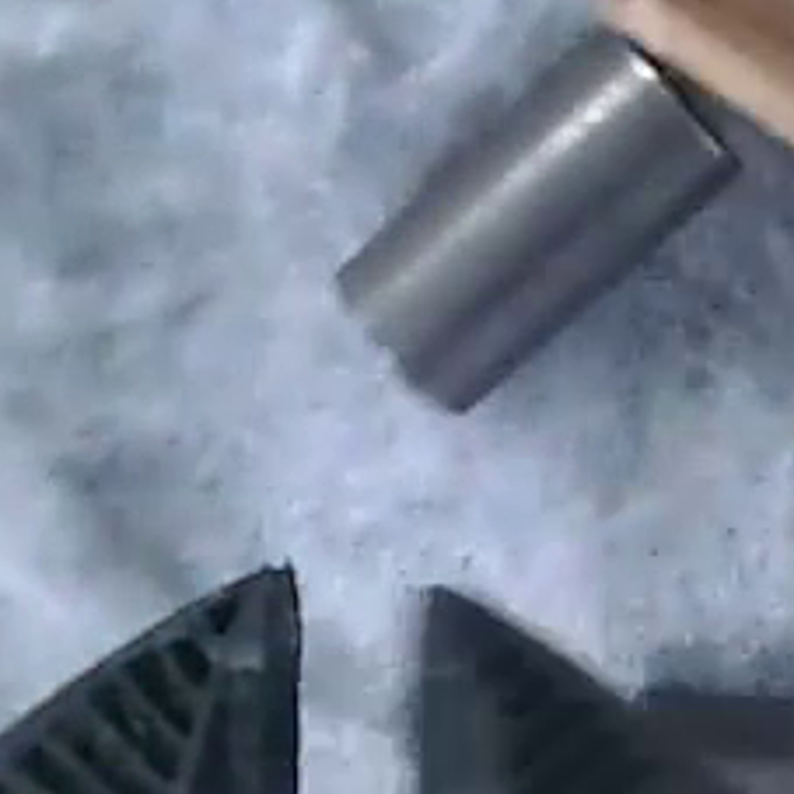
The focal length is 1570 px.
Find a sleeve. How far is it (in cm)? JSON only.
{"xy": [533, 218], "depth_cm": 14.3}
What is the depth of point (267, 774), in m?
0.111
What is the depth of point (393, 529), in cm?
16.4
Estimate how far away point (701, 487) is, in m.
0.161
